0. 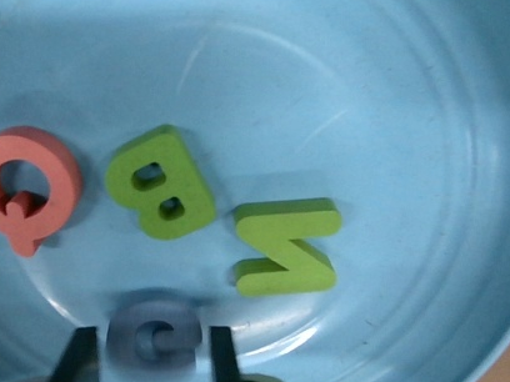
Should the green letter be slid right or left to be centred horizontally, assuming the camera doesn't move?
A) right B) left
A) right
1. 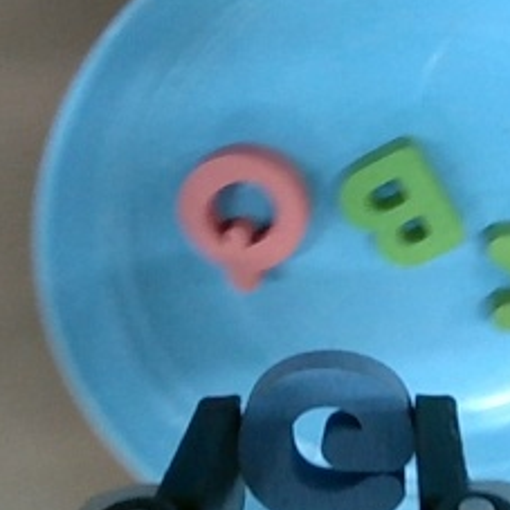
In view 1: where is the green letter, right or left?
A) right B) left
A) right
